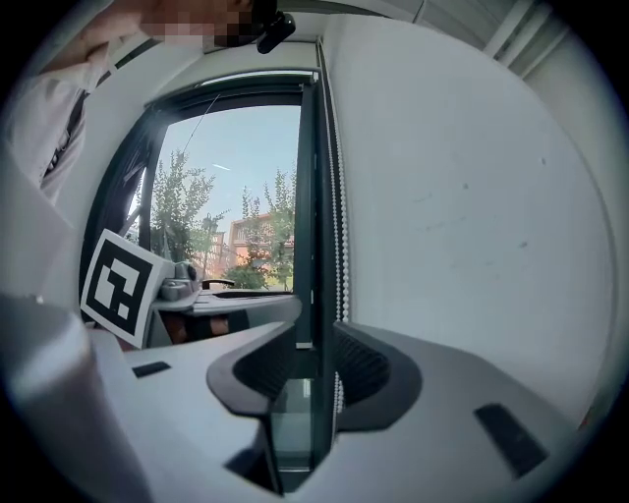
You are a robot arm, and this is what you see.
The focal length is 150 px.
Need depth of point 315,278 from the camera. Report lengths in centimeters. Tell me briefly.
Looking through the camera, point 315,278 is about 24.6 centimetres away.

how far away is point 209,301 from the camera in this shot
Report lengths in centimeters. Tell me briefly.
The camera sees point 209,301 at a depth of 10.9 centimetres.

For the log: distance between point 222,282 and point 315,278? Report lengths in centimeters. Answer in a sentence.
In the real scene, point 222,282 and point 315,278 are separated by 38.3 centimetres, point to point.

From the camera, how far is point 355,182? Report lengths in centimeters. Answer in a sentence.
Relative to the camera, point 355,182 sits at a depth of 19.8 centimetres.

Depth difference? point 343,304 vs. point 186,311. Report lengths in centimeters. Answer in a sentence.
The depth offset of point 343,304 relative to point 186,311 is 11.5 centimetres.

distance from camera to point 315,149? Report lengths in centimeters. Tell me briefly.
Point 315,149 appears at a camera distance of 29.6 centimetres.

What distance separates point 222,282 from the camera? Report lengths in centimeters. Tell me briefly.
The camera sees point 222,282 at a depth of 45.2 centimetres.

